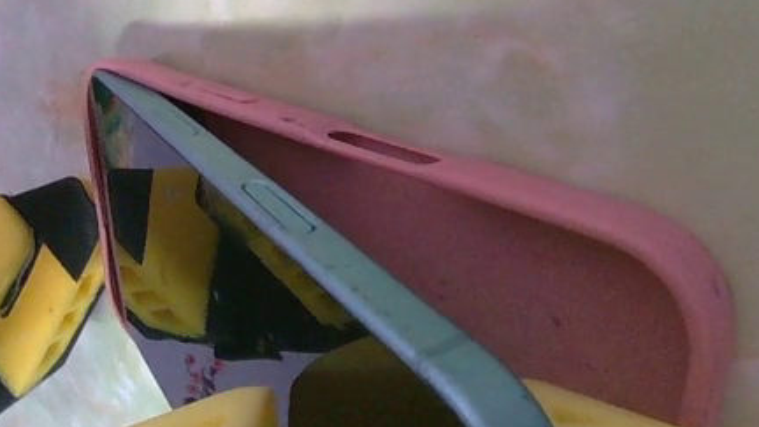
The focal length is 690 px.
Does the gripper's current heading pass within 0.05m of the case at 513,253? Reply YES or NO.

YES

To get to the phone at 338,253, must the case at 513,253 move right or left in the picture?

Left

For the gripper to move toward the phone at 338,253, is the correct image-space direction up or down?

Up

